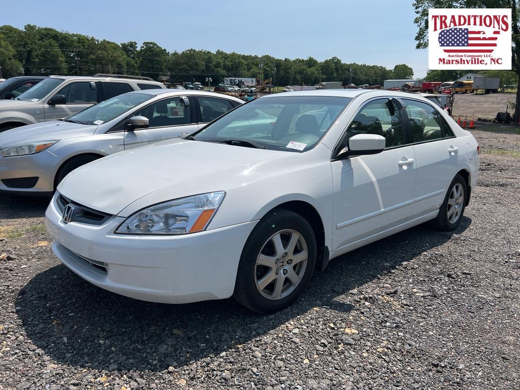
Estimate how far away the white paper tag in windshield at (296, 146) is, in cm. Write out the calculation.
Endpoints: (287, 144), (305, 147)
Physical size ≈ 14.7 cm
Size in pixels = √((305 - 287)² + (147 - 144)²) = 18 px
Focal length ≈ 420 px
Depth = focal length × physical size / size in pixels = 420 × 14.7 / 18 = 343.0 cm
